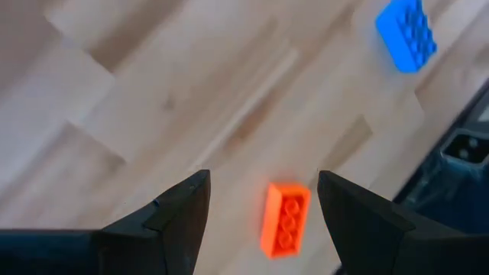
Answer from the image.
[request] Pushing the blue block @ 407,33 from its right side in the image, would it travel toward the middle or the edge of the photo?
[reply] the middle
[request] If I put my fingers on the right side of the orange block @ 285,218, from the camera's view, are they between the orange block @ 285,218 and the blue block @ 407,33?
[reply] yes
